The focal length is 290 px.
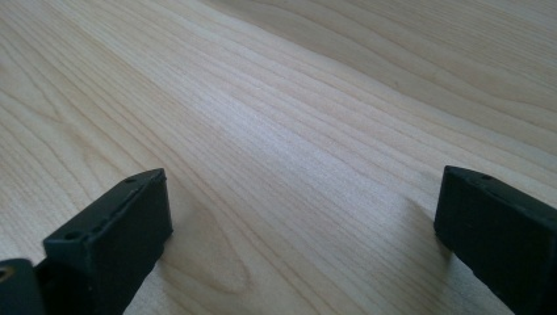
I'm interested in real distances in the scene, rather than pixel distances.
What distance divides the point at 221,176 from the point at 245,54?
64 mm

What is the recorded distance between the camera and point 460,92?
0.128 metres

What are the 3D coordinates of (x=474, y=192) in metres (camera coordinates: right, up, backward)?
(0.049, -0.009, -0.070)

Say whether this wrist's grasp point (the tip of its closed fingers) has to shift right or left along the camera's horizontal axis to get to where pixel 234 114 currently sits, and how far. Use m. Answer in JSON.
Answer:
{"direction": "left", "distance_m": 0.027}

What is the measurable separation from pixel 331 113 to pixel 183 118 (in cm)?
6.3

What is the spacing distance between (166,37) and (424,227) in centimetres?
14.4

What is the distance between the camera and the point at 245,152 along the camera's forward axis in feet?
0.372

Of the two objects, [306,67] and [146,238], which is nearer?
[146,238]

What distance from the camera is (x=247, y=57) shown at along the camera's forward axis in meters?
0.137

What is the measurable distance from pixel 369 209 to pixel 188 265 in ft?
0.215

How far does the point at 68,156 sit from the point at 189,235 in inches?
2.35

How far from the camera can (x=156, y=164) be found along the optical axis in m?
0.110

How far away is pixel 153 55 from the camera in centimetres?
13.7

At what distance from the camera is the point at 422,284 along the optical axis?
3.61 inches

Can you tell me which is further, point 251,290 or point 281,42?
point 281,42

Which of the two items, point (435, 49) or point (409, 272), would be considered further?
point (435, 49)

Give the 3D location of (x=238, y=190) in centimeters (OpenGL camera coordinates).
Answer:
(-1.5, -1.3, -10.6)

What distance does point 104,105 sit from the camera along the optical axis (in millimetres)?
123

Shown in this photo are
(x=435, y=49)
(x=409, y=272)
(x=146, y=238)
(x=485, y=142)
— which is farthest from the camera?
(x=435, y=49)

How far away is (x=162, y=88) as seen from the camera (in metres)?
0.127

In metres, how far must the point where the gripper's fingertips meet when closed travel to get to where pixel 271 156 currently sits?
0.013

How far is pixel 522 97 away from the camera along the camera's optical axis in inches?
4.98

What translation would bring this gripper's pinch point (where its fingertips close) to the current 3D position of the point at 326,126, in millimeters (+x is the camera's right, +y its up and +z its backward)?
(11, 19, -7)

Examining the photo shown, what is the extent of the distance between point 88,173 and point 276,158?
0.072m

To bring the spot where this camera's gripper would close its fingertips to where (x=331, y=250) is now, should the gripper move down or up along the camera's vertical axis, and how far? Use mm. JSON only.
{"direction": "down", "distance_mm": 25}

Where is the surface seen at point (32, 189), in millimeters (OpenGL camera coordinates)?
(-91, -12, -105)

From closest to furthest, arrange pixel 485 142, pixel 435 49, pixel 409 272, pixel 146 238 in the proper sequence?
pixel 146 238
pixel 409 272
pixel 485 142
pixel 435 49
